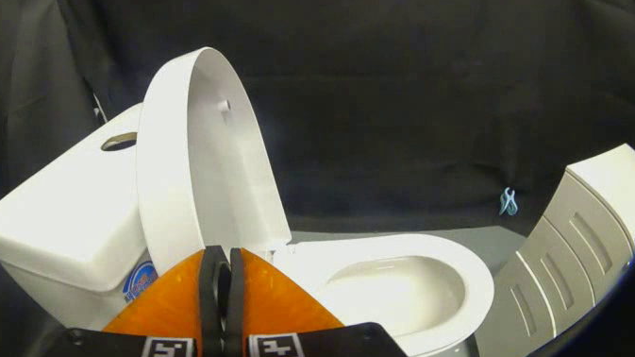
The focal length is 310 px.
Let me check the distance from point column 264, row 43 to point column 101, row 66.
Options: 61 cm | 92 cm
61 cm

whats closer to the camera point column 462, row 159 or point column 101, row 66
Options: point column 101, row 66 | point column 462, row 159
point column 101, row 66

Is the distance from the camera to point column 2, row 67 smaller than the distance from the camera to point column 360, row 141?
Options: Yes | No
Yes

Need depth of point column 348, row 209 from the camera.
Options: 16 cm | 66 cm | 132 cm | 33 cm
132 cm

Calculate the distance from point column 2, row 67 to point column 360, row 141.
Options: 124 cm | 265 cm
124 cm

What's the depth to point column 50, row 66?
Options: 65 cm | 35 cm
65 cm

